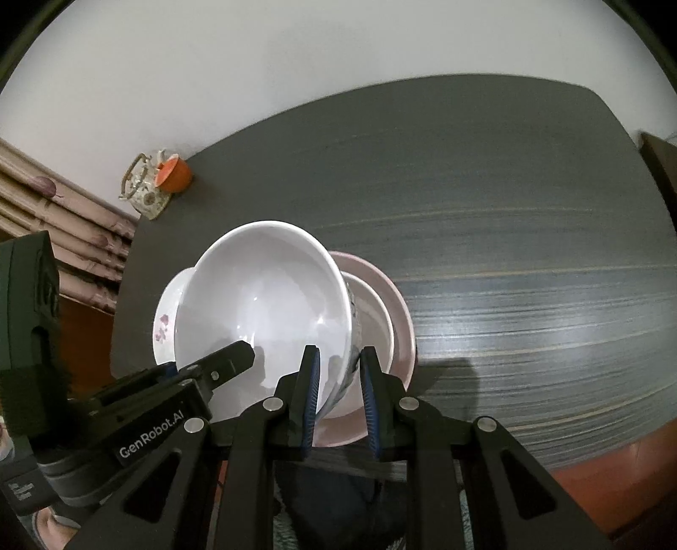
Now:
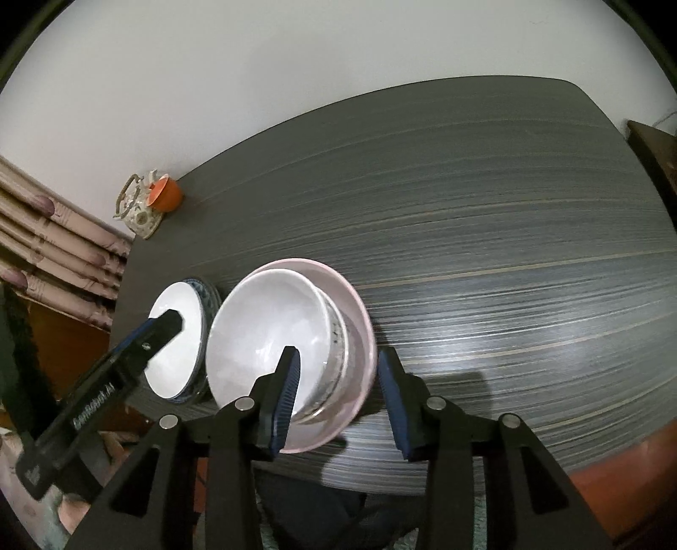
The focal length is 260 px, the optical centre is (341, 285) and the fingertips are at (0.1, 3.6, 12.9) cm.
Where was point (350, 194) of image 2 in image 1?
[368, 186]
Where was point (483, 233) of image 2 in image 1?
[494, 235]
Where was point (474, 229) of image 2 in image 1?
[485, 230]
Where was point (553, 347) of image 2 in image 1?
[555, 349]
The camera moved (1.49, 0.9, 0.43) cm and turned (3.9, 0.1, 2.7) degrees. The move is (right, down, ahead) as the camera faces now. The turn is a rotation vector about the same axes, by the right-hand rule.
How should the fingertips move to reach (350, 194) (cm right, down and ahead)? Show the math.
In image 1: (368, 186)
Lens distortion: too large to triangulate
Depth by eye ≈ 31.5 cm
Right of the camera ≈ 1.1 cm
Down from the camera ≈ -11.4 cm
From the fingertips = (right, down, depth) - fingertips = (1.1, -11.4, 31.5) - (0.1, 3.6, 12.9) = (1.0, -15.0, 18.6) cm
Between the fingers? no
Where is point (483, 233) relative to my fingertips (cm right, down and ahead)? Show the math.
In image 1: (494, 235)
Lens distortion: too large to triangulate
Depth by eye ≈ 23.8 cm
Right of the camera ≈ 14.8 cm
Down from the camera ≈ -5.4 cm
From the fingertips = (right, down, depth) - fingertips = (14.8, -5.4, 23.8) - (0.1, 3.6, 12.9) = (14.7, -9.0, 10.9) cm
Between the fingers? no
